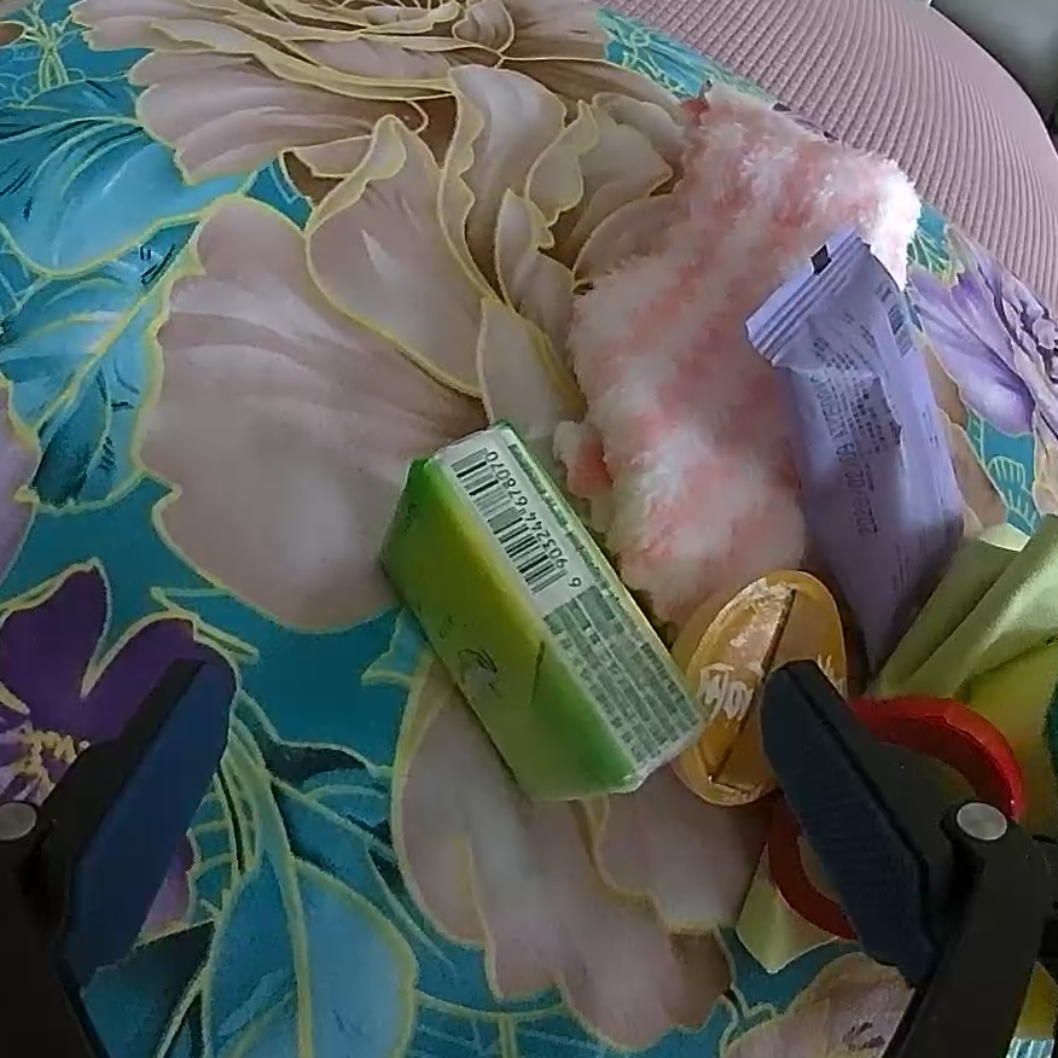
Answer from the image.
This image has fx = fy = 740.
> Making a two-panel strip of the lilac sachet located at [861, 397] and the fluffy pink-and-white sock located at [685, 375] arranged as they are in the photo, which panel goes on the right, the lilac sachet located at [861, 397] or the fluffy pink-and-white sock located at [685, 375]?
the lilac sachet
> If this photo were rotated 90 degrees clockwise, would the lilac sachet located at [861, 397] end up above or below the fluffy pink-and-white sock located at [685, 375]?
below
